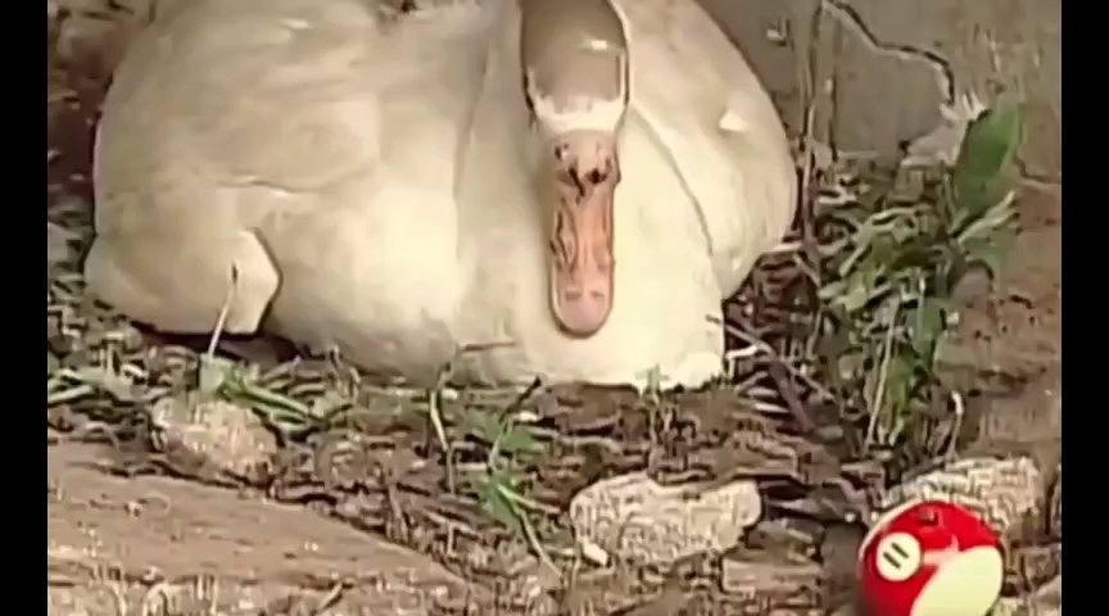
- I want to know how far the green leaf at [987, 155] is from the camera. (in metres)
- 1.51 m.
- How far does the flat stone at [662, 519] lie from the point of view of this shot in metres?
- 1.44 m.
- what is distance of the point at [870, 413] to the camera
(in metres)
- 1.47 m.
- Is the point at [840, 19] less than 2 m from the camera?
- Yes.
